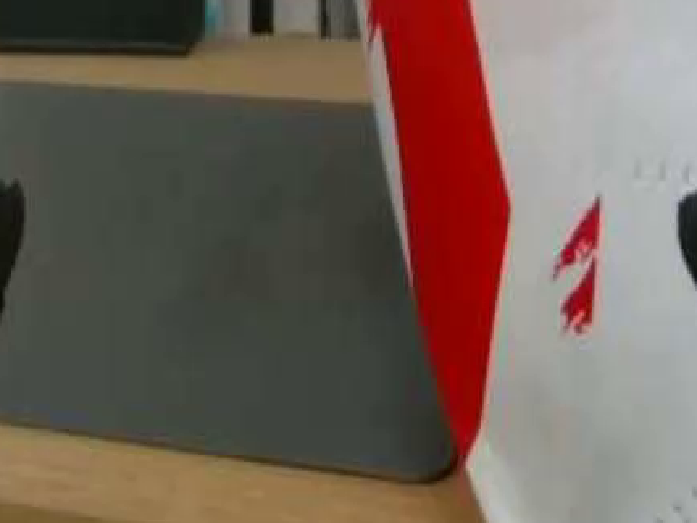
Q1. what depth is the spot at (97, 96) at
Use centimetres. Just the number.
A1. 60.3

Q2. How far does the spot at (668, 121) sit from the spot at (257, 441)? Use centimetres. Just the number.
A2. 14.8

Q3. For this photo, is the spot at (562, 86) or the spot at (102, 394) closer to the camera?
A3. spot at (562, 86)

Q4. Would you say the spot at (662, 29) or the spot at (257, 441) is farther from the camera?
A4. spot at (257, 441)

Q5. What is the Euclidean distance between the spot at (102, 394) and the spot at (97, 96)? Use centimetres. Just the number.
A5. 36.9

